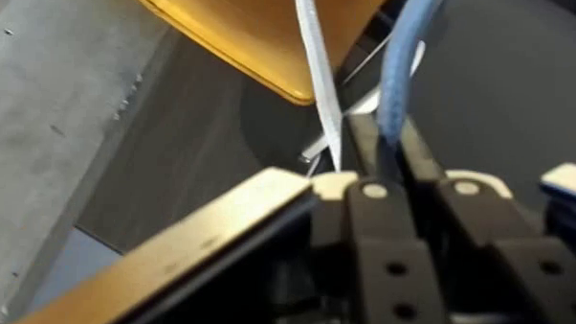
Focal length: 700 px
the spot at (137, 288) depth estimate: 10.0 cm.
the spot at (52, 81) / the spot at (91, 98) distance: 4.0 cm.
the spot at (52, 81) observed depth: 64.5 cm.
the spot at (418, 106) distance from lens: 139.4 cm.
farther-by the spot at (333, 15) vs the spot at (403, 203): 56.9 cm.
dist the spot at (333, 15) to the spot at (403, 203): 59.0 cm.
